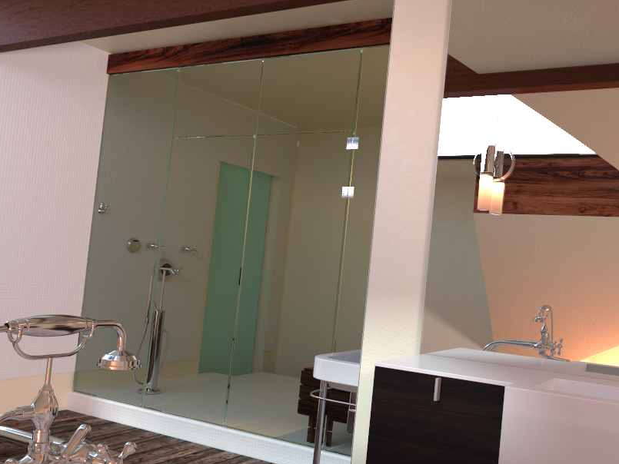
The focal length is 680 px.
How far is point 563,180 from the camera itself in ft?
6.96

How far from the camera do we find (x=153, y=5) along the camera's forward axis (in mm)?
3273

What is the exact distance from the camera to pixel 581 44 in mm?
2151

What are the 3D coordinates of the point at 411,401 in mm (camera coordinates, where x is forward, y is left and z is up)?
(1941, -292, -488)

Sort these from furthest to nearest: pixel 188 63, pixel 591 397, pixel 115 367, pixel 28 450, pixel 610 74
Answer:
pixel 188 63 > pixel 610 74 > pixel 591 397 > pixel 115 367 > pixel 28 450

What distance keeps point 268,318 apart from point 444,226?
1.86 m

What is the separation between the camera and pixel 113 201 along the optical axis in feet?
15.6

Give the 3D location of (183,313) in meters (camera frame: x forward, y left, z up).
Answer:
(4.31, 0.79, -0.52)

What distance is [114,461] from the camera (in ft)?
3.35

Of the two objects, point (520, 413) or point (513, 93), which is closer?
point (520, 413)

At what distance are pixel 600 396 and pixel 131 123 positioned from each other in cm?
373

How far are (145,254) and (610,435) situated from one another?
3467 millimetres

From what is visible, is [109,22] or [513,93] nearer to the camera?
[513,93]

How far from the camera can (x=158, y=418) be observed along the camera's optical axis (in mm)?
4320

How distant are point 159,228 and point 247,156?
813 millimetres

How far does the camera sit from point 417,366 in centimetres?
199

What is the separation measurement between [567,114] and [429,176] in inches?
19.6

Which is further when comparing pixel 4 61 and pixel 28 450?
pixel 4 61

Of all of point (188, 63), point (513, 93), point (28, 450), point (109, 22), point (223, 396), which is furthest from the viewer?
point (188, 63)

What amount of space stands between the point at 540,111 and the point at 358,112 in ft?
5.55

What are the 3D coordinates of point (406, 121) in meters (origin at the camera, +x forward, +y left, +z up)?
(2.46, -0.35, 0.40)

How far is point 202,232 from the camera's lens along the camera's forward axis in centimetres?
429

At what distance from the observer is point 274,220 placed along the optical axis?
401cm
